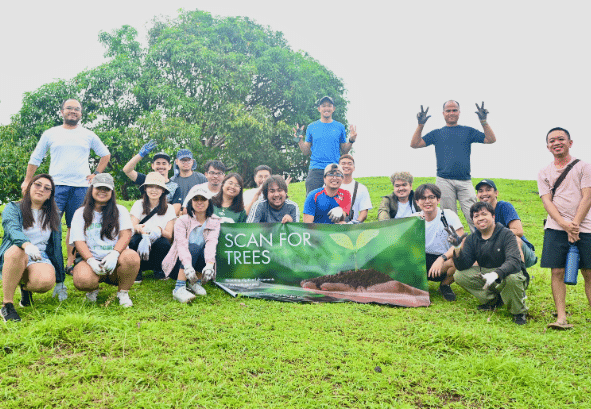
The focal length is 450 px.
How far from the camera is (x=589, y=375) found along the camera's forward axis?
3.51 metres

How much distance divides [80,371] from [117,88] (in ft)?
54.2

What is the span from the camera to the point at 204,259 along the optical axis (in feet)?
17.3

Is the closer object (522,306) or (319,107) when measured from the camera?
(522,306)

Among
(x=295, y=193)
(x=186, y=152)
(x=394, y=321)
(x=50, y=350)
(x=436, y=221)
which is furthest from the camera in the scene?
(x=295, y=193)

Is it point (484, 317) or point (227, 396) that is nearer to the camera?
point (227, 396)

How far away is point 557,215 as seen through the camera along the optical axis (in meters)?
4.41

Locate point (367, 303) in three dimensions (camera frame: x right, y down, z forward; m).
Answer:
(0.81, 1.11, 5.08)

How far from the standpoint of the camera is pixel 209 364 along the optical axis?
3375mm

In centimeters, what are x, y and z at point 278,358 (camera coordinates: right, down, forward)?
(-13, 119, 351)

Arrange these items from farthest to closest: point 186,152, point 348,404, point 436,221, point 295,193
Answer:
point 295,193, point 186,152, point 436,221, point 348,404

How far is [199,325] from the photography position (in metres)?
4.09

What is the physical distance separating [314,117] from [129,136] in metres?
9.26

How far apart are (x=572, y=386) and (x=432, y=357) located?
981mm

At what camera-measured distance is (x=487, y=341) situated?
13.0ft

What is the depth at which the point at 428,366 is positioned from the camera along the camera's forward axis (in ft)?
11.5

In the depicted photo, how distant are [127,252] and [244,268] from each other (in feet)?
4.86

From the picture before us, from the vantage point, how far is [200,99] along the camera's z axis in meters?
18.8

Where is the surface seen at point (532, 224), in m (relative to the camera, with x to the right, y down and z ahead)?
(6.50, 0.55, 12.43)

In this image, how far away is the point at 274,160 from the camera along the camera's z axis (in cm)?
2099

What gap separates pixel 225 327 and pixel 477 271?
2.76m

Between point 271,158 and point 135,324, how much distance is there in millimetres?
17070

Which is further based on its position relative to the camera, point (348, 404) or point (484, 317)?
point (484, 317)
